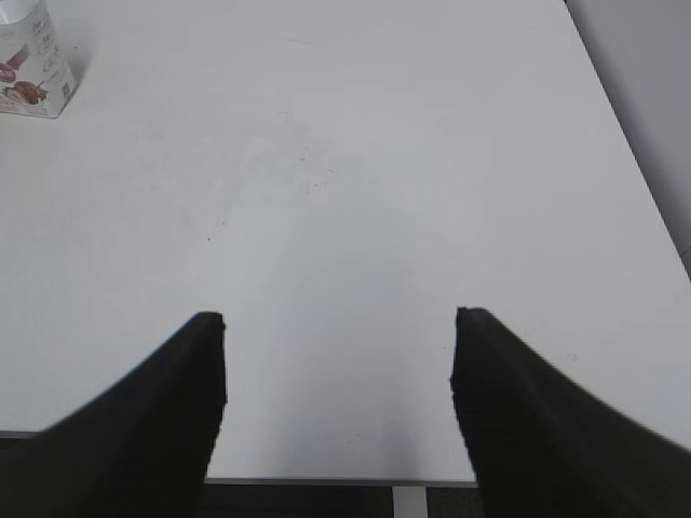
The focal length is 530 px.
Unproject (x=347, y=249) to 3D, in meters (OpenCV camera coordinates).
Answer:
(-0.001, 0.008, 0.422)

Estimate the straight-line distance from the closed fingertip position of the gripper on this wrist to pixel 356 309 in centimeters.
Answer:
27.2

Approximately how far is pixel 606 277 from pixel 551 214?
7.1 cm

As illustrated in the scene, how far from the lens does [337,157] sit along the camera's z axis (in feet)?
1.587

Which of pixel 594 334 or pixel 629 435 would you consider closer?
pixel 629 435

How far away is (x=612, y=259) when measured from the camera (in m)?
0.439

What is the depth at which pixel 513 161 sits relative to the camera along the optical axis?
1.638 ft

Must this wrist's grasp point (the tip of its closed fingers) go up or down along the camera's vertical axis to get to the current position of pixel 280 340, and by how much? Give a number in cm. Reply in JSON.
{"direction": "down", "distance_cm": 4.5}

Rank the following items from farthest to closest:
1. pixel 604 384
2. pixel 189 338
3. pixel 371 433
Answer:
1. pixel 604 384
2. pixel 371 433
3. pixel 189 338

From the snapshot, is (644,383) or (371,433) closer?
(371,433)

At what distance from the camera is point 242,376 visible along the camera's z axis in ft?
1.161

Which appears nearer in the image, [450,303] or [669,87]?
[450,303]

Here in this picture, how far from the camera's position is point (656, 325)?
0.405 metres

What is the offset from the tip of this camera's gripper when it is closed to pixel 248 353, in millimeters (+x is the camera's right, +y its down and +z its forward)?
(-67, 53, 243)

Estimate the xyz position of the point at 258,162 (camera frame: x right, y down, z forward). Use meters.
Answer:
(-0.079, -0.069, 0.471)

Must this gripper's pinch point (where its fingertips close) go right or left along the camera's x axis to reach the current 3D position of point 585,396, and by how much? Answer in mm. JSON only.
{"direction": "right", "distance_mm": 39}

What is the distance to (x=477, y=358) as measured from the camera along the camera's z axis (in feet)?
0.342

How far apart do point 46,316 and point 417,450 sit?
0.869ft

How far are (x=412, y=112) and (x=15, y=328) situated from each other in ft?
1.256

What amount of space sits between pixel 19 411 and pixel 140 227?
15.2 centimetres

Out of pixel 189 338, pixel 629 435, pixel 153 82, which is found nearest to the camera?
pixel 629 435

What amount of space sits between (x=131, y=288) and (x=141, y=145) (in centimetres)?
14.9

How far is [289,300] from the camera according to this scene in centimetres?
39.1

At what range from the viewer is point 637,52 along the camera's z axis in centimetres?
57.6

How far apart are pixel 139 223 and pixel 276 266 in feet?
0.378

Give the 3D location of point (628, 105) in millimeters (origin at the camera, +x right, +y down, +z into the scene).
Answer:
(306, -146, 581)

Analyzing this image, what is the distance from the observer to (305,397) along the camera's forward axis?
349 mm
